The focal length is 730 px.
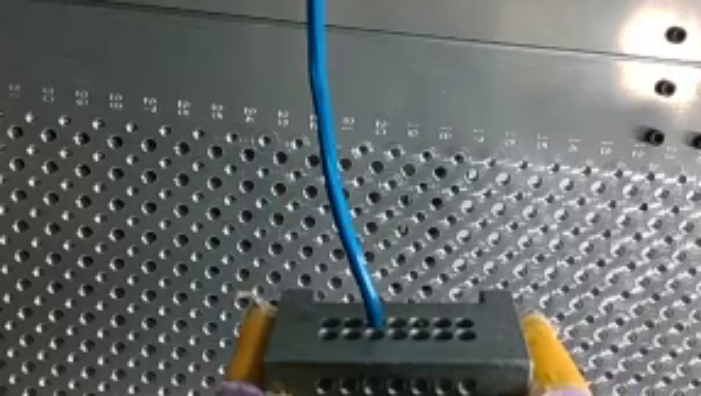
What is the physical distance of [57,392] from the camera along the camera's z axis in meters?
0.511

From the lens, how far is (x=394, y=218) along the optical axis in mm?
465

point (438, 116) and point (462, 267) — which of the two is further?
point (462, 267)

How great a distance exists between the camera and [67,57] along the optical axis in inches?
17.58

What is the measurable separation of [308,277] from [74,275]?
15.2cm

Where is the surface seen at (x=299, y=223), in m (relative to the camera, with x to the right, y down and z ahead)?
(-0.033, 0.016, 0.468)

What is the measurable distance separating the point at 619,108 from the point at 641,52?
0.034m

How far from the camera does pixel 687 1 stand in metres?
0.422

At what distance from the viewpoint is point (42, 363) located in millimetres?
503

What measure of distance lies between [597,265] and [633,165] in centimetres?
6.9

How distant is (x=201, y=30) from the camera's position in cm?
43.9

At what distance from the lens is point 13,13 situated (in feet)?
1.446

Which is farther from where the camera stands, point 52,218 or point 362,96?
point 52,218

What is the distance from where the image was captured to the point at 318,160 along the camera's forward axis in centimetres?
46.3

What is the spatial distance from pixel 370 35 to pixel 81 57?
0.170 m

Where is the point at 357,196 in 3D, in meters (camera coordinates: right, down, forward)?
(0.005, -0.001, 0.462)

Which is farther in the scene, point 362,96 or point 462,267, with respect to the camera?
point 462,267

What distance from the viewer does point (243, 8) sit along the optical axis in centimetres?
43.4

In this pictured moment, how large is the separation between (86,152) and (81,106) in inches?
1.11

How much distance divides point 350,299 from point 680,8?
0.268m

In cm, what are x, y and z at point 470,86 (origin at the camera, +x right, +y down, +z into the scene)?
(7.2, -6.7, 44.0)
